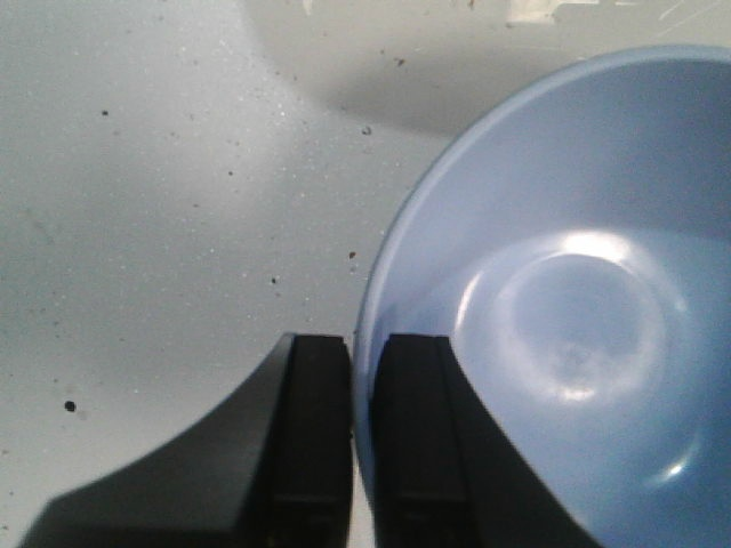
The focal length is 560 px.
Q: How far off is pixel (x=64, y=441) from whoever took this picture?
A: 15.5 cm
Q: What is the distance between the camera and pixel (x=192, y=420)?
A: 15.7 cm
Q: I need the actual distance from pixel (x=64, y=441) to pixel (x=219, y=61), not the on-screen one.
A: 11.4 cm
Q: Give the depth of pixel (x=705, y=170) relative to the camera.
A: 14.0 cm
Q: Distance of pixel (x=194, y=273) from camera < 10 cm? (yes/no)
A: no
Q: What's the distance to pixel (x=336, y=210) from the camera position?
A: 16.3 cm
